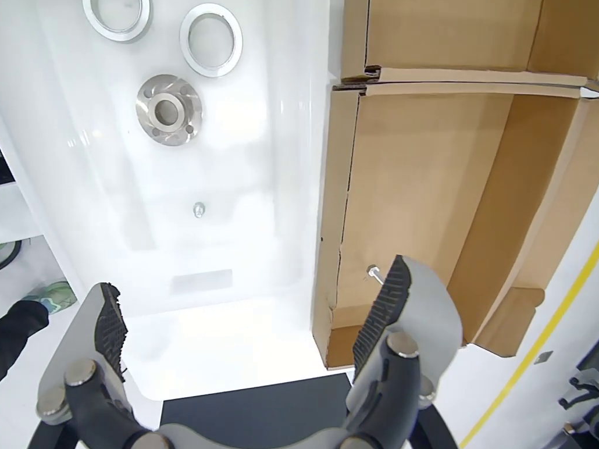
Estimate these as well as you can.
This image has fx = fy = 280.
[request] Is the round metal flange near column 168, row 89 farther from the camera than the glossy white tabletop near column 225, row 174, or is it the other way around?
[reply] The glossy white tabletop
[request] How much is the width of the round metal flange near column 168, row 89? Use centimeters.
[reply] 5.6 centimeters
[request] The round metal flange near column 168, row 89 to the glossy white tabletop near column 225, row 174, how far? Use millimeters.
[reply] 87 millimeters
